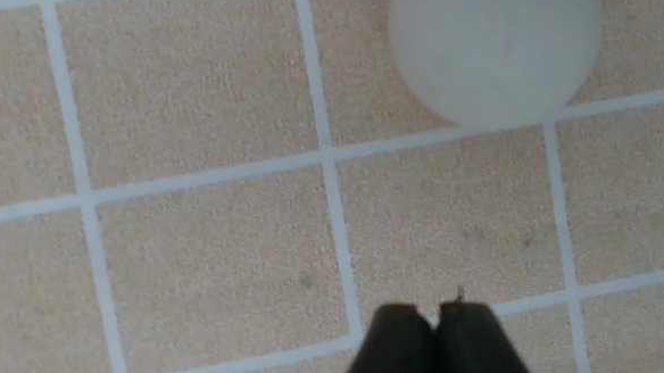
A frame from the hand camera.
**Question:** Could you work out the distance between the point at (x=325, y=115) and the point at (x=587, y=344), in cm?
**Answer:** About 7.6 centimeters.

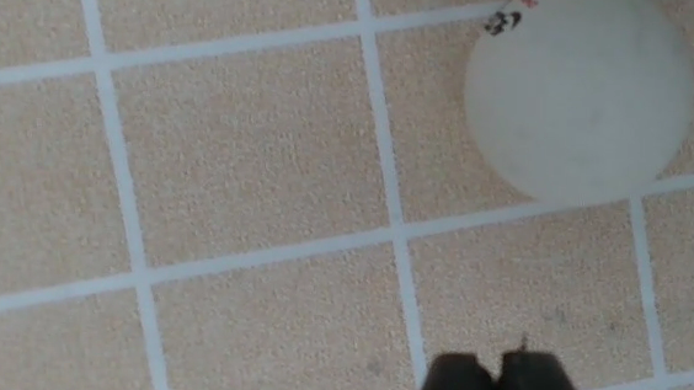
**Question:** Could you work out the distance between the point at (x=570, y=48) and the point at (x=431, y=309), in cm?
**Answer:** About 6.2 centimeters.

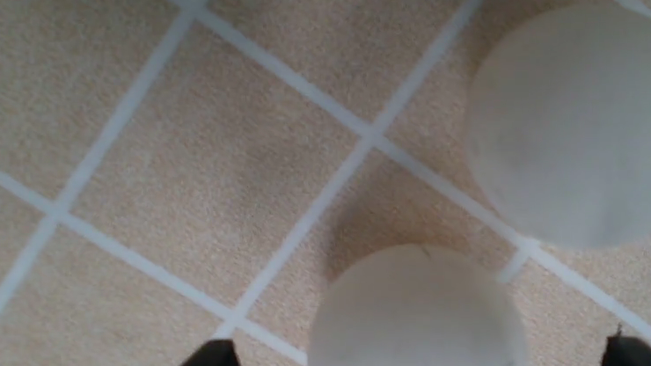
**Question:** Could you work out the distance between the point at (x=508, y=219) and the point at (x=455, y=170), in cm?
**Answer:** About 2.5 centimeters.

